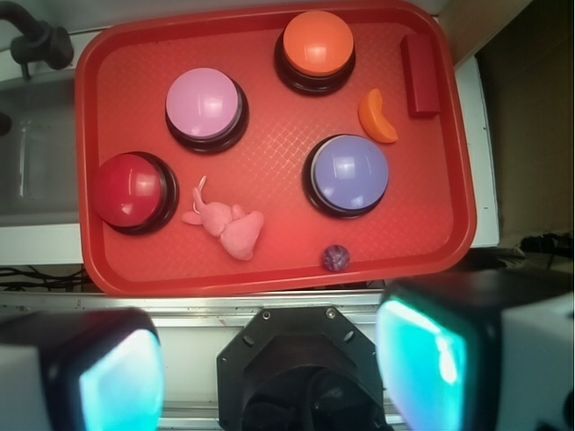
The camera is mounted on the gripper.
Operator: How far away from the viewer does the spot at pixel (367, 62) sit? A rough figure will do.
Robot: 319 mm
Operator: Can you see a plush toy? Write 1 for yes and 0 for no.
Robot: 1
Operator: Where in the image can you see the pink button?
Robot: (206, 106)
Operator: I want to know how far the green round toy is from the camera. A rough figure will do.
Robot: green round toy not visible
